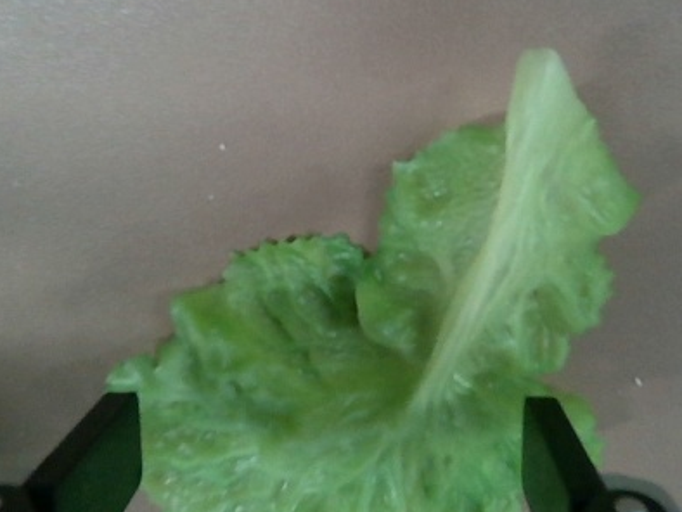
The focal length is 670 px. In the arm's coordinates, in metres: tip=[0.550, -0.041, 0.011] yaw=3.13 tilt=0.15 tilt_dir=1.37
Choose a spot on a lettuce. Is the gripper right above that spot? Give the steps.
Lettuce: at (395, 391)
Where the gripper would land: (337, 412)
Error right in the picture ~ 0.014 m
Error up in the picture ~ 0.007 m
Picture right, in the arm's axes = (cos(yaw), sin(yaw)) = (cos(3.13), sin(3.13)) = (-1.000, 0.012)
Picture up, in the arm's axes = (-sin(yaw), cos(yaw)) = (-0.012, -1.000)
Move = error right * picture right + error up * picture up = 0.014 * (-1.000, 0.012) + 0.007 * (-0.012, -1.000) = (-0.014, -0.007) m
Target = tip + move = (0.550, -0.041) + (-0.014, -0.007) = (0.536, -0.048) m
Length of the move = sqrt((-0.014)**2 + (-0.007)**2) = 0.016 m
Lined up (within 0.02 m)? 0.016 < 0.02, so yes
